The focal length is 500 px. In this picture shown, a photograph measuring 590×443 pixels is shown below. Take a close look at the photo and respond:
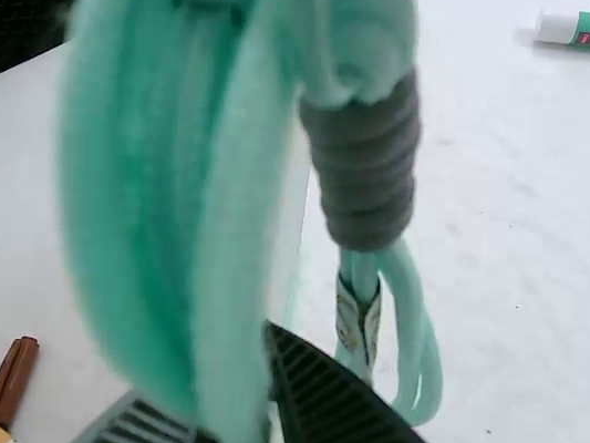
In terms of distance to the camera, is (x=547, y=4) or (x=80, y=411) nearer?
(x=80, y=411)

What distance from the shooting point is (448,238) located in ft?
0.78

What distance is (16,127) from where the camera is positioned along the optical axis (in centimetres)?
26.7

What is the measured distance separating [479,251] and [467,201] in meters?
0.03

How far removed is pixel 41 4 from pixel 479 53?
260 millimetres

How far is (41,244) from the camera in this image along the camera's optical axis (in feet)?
0.79

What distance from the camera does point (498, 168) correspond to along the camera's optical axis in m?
0.25

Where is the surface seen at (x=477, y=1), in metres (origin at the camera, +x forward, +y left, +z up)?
(0.293, -0.103, 0.124)

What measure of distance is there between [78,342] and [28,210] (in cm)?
7.5

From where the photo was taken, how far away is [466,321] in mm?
223

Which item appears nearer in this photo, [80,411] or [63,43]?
[80,411]

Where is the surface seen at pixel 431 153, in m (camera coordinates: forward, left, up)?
(0.257, -0.068, 0.034)

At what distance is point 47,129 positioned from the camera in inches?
10.51

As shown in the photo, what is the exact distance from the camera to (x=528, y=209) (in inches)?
9.58

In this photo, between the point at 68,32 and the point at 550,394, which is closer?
the point at 550,394

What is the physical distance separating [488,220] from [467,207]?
0.01m

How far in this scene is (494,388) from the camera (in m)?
0.21
